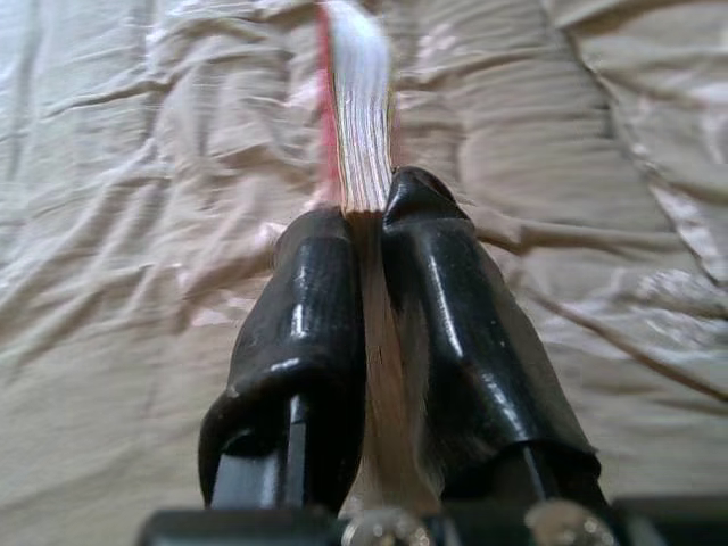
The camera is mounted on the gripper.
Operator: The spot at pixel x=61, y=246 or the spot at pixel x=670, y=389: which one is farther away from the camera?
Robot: spot at pixel x=61, y=246
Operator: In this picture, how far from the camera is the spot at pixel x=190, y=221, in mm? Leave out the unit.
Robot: 401
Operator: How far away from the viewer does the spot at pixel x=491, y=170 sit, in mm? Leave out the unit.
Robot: 391
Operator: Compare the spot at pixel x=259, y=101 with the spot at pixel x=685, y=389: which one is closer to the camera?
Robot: spot at pixel x=685, y=389
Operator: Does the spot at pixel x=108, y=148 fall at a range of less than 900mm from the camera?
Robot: yes
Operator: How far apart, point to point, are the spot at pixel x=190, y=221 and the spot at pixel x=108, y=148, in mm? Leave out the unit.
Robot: 140
